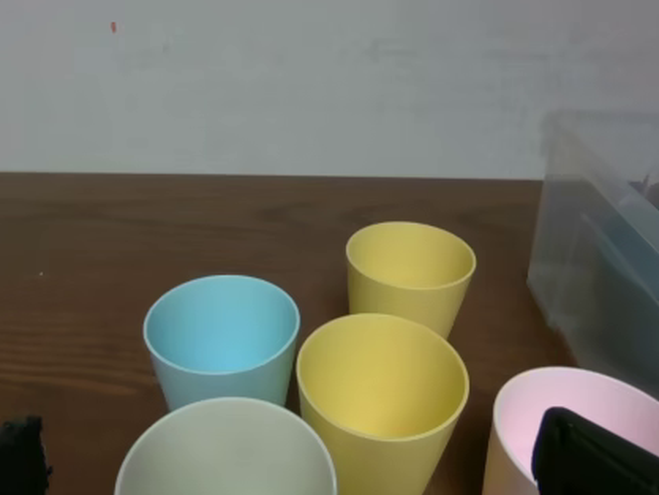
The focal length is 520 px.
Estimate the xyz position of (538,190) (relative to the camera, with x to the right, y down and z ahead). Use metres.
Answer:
(0.233, -0.064, 0.604)

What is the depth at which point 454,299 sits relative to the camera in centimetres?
30.1

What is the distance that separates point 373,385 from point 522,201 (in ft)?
1.225

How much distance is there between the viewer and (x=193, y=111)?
561 mm

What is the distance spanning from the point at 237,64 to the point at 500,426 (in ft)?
1.482

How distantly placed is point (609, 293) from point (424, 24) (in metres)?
0.356

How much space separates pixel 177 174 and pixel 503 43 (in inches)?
14.98

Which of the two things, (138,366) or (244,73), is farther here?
(244,73)

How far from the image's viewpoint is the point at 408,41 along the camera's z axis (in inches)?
21.16

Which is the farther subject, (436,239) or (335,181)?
(335,181)

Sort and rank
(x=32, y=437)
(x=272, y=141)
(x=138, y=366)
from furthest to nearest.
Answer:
1. (x=272, y=141)
2. (x=138, y=366)
3. (x=32, y=437)

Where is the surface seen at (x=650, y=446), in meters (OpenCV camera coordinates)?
(0.130, 0.081, 0.219)

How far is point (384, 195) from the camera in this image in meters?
0.574

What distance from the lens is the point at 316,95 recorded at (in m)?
0.560

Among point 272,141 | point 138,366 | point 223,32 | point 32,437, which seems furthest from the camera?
point 272,141

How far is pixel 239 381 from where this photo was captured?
22.3cm

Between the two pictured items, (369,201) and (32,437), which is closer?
(32,437)

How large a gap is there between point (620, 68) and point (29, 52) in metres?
0.622

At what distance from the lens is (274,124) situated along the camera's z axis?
22.59 inches

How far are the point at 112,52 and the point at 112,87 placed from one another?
37 millimetres

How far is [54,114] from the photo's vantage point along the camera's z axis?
0.553 meters

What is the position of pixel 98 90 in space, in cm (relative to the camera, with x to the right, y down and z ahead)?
(-25.3, -17.2, 54.3)

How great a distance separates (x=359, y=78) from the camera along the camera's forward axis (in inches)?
21.77
